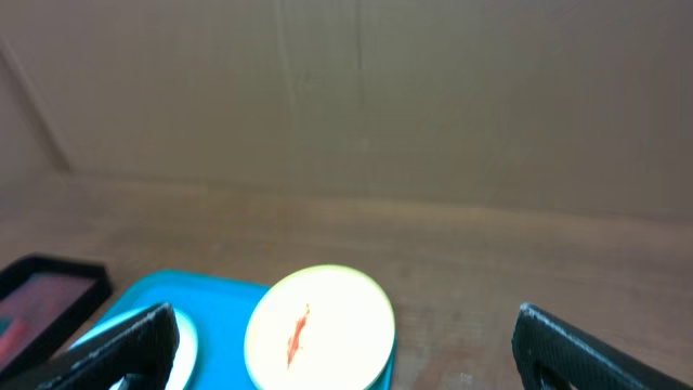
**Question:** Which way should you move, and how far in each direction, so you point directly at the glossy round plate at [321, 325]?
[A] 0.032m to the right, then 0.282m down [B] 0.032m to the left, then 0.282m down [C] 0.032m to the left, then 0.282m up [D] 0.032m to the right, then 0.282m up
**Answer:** [B]

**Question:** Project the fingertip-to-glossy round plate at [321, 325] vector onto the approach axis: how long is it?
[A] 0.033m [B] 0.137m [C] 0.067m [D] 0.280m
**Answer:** [D]

